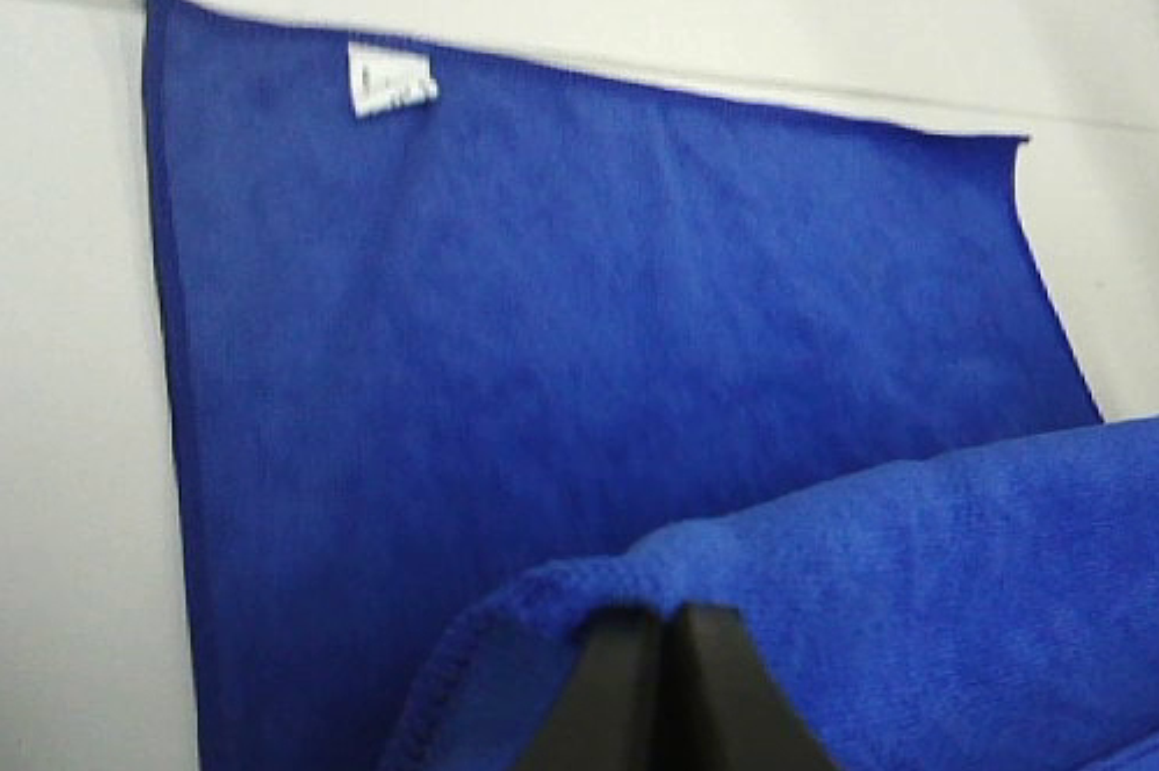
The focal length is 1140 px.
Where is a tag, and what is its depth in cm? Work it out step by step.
Position in the image: (391, 84)
Edge pixels: (349, 80), (435, 80)
Size in the image = 435 − 349 = 86 px
Real size ≈ 2.6 cm
Depth = focal length × real size ÷ size in the image = 1140 × 2.6 ÷ 86 = 34.5 cm
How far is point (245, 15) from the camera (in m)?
0.331
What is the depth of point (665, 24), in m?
0.424
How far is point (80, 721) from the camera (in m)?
0.238
